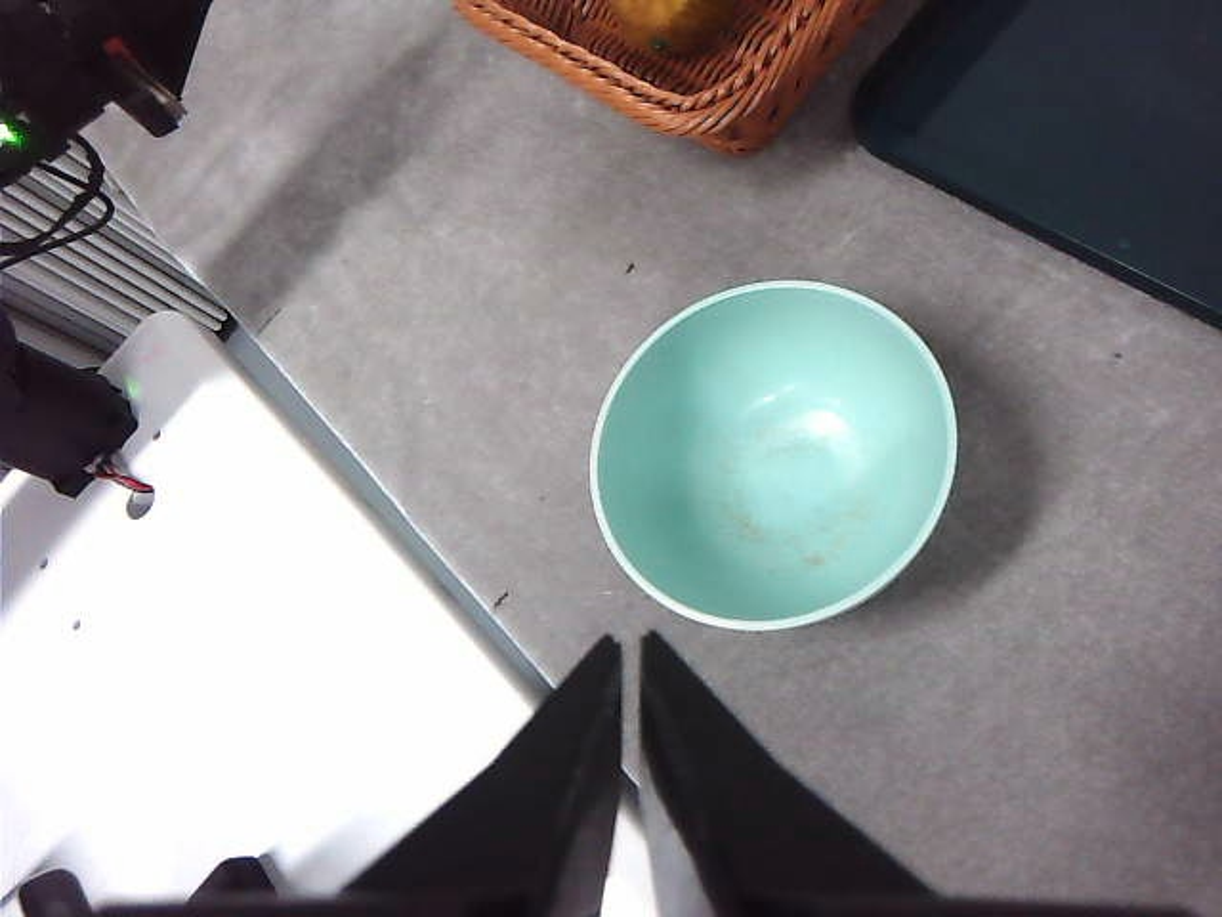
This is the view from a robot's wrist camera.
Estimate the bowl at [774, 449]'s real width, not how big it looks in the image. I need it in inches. About 4.8 inches.
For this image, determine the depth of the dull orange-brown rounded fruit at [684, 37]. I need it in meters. About 0.387 meters from the camera.
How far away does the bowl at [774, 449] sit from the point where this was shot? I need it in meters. About 0.334 meters.
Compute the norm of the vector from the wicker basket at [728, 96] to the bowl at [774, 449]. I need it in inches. Roughly 5.3 inches in a straight line.
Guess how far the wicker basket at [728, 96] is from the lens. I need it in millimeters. About 322 millimeters.
